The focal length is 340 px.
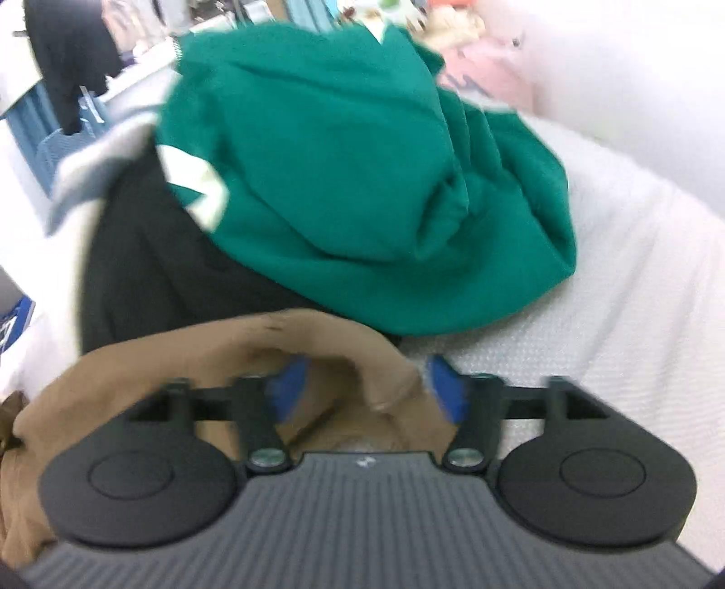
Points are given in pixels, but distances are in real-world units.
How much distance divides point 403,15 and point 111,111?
1624mm

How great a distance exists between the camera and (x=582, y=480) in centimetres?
4.7

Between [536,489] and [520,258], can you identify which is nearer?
[536,489]

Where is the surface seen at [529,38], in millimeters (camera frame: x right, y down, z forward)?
(817, -1310, 1232)

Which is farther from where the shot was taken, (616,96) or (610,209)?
(616,96)

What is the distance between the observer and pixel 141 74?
1356 mm

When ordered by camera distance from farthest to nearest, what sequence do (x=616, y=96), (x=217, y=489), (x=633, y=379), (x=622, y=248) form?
(x=616, y=96)
(x=622, y=248)
(x=633, y=379)
(x=217, y=489)

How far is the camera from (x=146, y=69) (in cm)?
135.7

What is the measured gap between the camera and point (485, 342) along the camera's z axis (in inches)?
10.04

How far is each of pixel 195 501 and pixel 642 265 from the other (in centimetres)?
38.1

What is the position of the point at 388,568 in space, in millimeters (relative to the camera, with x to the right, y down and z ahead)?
(3, 40, 37)

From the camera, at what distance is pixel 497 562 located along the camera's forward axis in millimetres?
37

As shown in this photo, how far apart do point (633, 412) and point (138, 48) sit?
5.533ft

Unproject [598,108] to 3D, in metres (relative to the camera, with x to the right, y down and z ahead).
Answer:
(1.102, -0.888, 1.176)

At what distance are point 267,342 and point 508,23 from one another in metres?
1.993

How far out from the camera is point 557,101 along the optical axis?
135.2cm

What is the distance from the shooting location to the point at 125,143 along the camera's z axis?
0.770 ft

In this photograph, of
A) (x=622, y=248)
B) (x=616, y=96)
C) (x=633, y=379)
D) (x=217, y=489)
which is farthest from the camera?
(x=616, y=96)

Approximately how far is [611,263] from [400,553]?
1.103ft

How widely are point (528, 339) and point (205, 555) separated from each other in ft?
0.853

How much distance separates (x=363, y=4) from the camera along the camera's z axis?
104.9cm

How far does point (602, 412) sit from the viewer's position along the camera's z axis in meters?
0.067

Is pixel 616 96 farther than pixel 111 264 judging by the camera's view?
Yes
